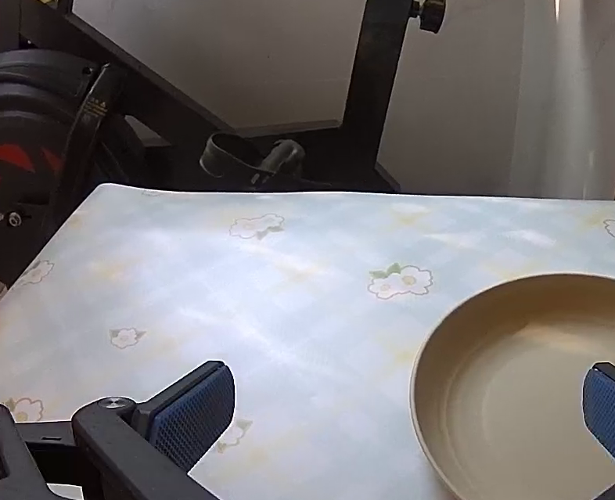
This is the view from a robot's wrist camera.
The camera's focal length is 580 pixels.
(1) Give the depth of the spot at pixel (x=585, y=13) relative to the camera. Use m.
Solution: 0.633 meters
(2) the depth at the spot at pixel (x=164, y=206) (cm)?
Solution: 51.7 centimeters
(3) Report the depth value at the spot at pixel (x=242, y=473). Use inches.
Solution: 11.3 inches
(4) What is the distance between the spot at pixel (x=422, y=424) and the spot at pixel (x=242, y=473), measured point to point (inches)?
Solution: 3.8 inches
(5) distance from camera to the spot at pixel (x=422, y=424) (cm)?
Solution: 26.8 centimeters
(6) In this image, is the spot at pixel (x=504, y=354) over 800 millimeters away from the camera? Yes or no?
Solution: no
